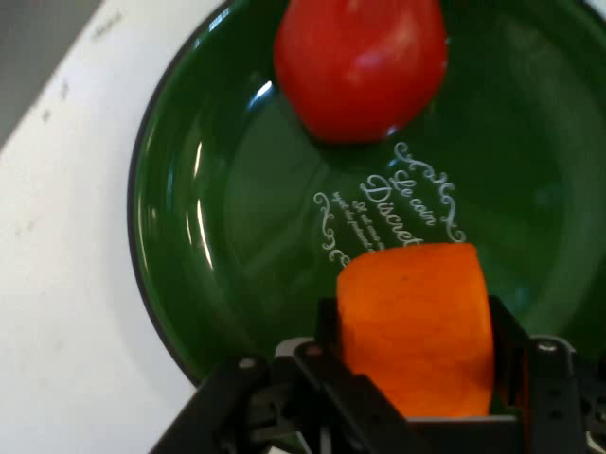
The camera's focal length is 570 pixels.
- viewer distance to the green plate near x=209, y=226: 268 millimetres
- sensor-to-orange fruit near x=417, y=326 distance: 156 millimetres
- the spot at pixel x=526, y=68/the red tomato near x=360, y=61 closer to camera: the red tomato near x=360, y=61
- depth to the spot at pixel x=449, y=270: 165 millimetres
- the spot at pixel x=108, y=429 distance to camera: 276 millimetres
